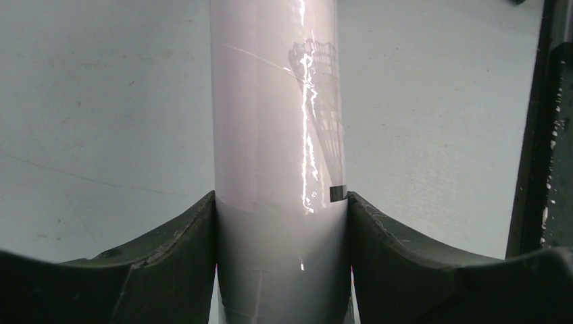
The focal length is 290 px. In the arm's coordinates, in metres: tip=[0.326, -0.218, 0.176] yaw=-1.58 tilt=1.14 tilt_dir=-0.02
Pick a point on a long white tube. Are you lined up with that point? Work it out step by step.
Long white tube: at (279, 156)
Where the gripper would land if lowered vertically: (284, 197)
Offset right in the picture ≈ -0.003 m
Offset up in the picture ≈ 0.009 m
Picture right, in the arm's axes = (cos(yaw), sin(yaw)) = (cos(-1.58), sin(-1.58)) = (-0.009, -1.000)
Picture up, in the arm's axes = (-sin(yaw), cos(yaw)) = (1.000, -0.009)
Move = offset right * picture right + offset up * picture up = -0.003 * (-0.009, -1.000) + 0.009 * (1.000, -0.009) = (0.009, 0.003) m
Goal = tip + move = (0.326, -0.218) + (0.009, 0.003) = (0.335, -0.215) m
Length of the move = sqrt(0.009^2 + 0.003^2) = 0.009 m
Lined up (within 0.02 m)? 0.009 < 0.02, so yes
